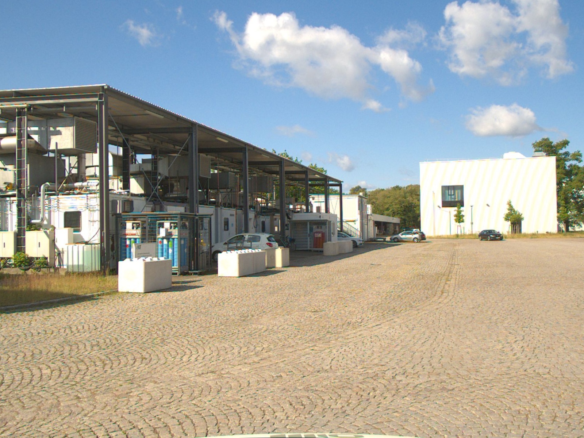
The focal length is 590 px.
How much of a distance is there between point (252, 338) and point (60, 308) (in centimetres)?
570

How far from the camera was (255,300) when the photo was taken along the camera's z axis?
1449cm

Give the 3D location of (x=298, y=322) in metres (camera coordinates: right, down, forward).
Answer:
(0.11, 1.84, 10.93)

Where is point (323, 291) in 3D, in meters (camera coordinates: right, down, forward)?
(0.88, 1.97, 16.73)

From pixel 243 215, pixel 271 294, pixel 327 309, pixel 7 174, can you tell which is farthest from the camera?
pixel 243 215

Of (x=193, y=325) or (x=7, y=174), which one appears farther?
(x=7, y=174)

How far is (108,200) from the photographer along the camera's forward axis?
22460 millimetres

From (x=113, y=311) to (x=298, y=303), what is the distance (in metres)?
4.28

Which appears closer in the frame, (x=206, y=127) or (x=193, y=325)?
(x=193, y=325)

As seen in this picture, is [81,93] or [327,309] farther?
[81,93]

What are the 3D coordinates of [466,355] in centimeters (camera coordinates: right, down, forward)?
(211, 157, 716)

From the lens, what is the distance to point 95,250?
22.0 metres

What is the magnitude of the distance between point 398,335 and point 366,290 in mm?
7846

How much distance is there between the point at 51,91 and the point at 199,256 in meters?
8.54

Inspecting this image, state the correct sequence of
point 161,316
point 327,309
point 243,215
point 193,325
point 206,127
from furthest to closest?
point 243,215
point 206,127
point 327,309
point 161,316
point 193,325

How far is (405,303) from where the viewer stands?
43.7 feet

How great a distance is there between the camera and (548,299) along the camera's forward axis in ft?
42.0

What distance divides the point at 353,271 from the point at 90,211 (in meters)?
10.9

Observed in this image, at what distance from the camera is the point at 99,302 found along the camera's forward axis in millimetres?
13918

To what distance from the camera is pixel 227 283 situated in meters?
18.9

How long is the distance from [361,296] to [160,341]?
285 inches

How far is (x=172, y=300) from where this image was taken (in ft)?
46.7

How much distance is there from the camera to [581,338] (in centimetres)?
805
